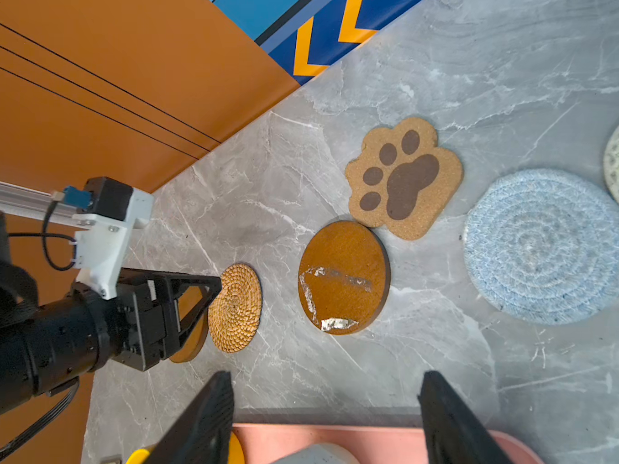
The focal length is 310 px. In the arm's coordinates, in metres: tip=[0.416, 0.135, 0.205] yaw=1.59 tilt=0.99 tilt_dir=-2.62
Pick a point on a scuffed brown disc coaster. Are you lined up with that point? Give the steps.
Scuffed brown disc coaster: pixel (346, 264)
Going straight down, the gripper lands at: (474, 353)
Gap right in the image ≈ -0.110 m
Gap up in the image ≈ 0.076 m
Image right, in the arm's axes = (cos(yaw), sin(yaw)) = (cos(1.59), sin(1.59)) = (-0.019, 1.000)
Image up, in the arm's axes = (-sin(yaw), cos(yaw)) = (-1.000, -0.019)
Move = gap right × image right + gap up × image up = -0.110 × (-0.019, 1.000) + 0.076 × (-1.000, -0.019) = (-0.074, -0.111) m
Target = tip + move = (0.416, 0.135) + (-0.074, -0.111) = (0.342, 0.024) m
Length of the move = √((-0.074)² + (-0.111)²) = 0.133 m
Lined up (within 0.02 m)? 0.133 ≥ 0.02, so no
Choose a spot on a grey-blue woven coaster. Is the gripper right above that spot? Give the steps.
Grey-blue woven coaster: pixel (547, 232)
Going straight down, the gripper lands at: (474, 353)
Gap right in the image ≈ 0.065 m
Gap up in the image ≈ 0.078 m
Image right, in the arm's axes = (cos(yaw), sin(yaw)) = (cos(1.59), sin(1.59)) = (-0.019, 1.000)
Image up, in the arm's axes = (-sin(yaw), cos(yaw)) = (-1.000, -0.019)
Move = gap right × image right + gap up × image up = 0.065 × (-0.019, 1.000) + 0.078 × (-1.000, -0.019) = (-0.079, 0.064) m
Target = tip + move = (0.416, 0.135) + (-0.079, 0.064) = (0.337, 0.199) m
Length of the move = √((-0.079)² + 0.064²) = 0.102 m
Lined up (within 0.02 m)? 0.102 ≥ 0.02, so no
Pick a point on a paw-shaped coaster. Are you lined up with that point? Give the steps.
Paw-shaped coaster: pixel (403, 175)
Going straight down, the gripper lands at: (474, 353)
Gap right in the image ≈ -0.040 m
Gap up in the image ≈ 0.153 m
Image right, in the arm's axes = (cos(yaw), sin(yaw)) = (cos(1.59), sin(1.59)) = (-0.019, 1.000)
Image up, in the arm's axes = (-sin(yaw), cos(yaw)) = (-1.000, -0.019)
Move = gap right × image right + gap up × image up = -0.040 × (-0.019, 1.000) + 0.153 × (-1.000, -0.019) = (-0.152, -0.043) m
Target = tip + move = (0.416, 0.135) + (-0.152, -0.043) = (0.264, 0.092) m
Length of the move = √((-0.152)² + (-0.043)²) = 0.158 m
Lined up (within 0.02 m)? 0.158 ≥ 0.02, so no
